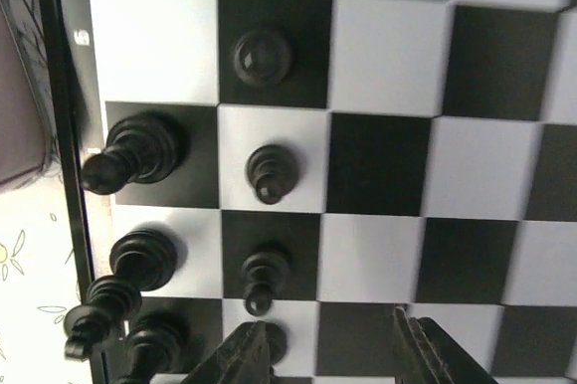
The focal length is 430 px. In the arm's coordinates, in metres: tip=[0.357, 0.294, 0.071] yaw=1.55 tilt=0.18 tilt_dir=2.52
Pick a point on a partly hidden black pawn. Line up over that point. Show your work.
Partly hidden black pawn: at (138, 158)
Where the gripper would land: (327, 256)
Gap right in the image: about -0.048 m
Gap up in the image: about 0.039 m
Image right, in the arm's axes = (cos(yaw), sin(yaw)) = (cos(1.55), sin(1.55)) = (0.021, 1.000)
Image up, in the arm's axes = (-sin(yaw), cos(yaw)) = (-1.000, 0.021)
Move = gap right * image right + gap up * image up = -0.048 * (0.021, 1.000) + 0.039 * (-1.000, 0.021) = (-0.040, -0.047) m
Goal = tip + move = (0.357, 0.294) + (-0.040, -0.047) = (0.317, 0.247) m
Length of the move = sqrt((-0.040)^2 + (-0.047)^2) = 0.062 m
Already lined up (within 0.02 m)? 0.062 >= 0.02, so no
